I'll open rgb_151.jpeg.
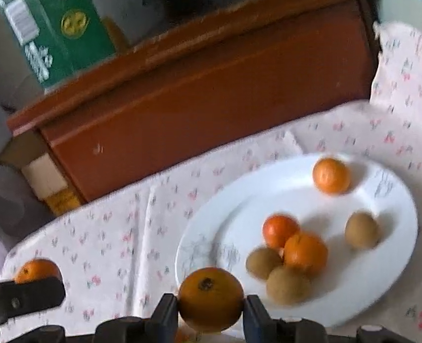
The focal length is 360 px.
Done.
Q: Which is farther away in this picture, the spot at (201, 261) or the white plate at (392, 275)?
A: spot at (201, 261)
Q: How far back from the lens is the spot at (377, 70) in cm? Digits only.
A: 40.7
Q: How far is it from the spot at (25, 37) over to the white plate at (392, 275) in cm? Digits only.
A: 44.9
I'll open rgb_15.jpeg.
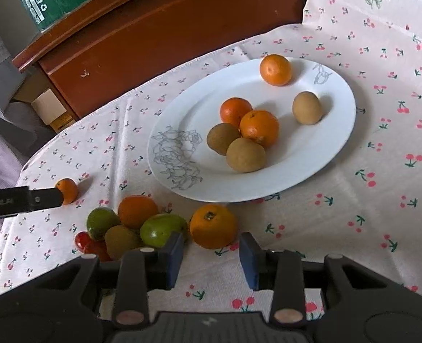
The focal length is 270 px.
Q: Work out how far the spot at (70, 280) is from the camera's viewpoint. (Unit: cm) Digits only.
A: 7.4
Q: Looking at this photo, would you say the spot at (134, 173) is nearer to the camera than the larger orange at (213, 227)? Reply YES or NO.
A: NO
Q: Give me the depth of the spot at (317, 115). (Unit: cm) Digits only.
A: 21.1
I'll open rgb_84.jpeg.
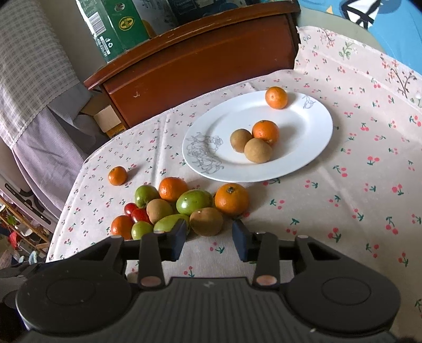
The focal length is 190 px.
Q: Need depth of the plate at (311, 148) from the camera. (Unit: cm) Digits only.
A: 18.8
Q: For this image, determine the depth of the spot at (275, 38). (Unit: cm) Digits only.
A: 32.5
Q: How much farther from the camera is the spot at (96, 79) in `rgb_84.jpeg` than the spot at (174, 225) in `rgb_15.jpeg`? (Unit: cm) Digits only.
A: 15.5
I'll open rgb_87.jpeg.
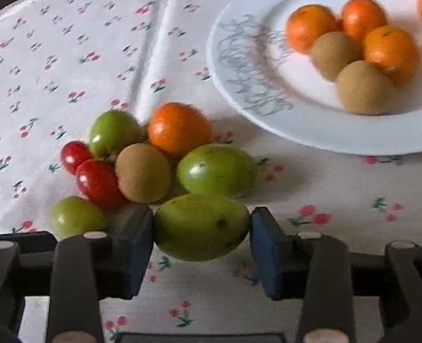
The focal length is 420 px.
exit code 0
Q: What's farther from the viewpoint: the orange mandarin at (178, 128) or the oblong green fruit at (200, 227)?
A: orange mandarin
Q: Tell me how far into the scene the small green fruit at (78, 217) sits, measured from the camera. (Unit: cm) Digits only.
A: 20.1
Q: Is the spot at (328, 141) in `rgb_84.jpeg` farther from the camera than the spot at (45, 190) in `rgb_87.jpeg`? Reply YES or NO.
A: NO
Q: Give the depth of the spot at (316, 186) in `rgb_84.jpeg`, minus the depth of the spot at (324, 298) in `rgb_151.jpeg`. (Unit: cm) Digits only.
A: -6.7
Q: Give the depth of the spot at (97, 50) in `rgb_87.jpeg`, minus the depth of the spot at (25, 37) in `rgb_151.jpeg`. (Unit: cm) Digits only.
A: -5.9
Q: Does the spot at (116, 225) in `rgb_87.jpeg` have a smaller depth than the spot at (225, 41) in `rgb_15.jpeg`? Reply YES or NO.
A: YES
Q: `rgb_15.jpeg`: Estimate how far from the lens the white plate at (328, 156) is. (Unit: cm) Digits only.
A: 18.1
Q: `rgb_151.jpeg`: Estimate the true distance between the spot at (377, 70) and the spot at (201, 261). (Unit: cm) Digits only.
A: 31.0
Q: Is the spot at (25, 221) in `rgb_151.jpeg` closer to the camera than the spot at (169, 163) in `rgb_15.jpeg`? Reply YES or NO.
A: NO
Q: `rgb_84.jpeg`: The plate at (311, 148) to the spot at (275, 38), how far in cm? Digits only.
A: 30.0
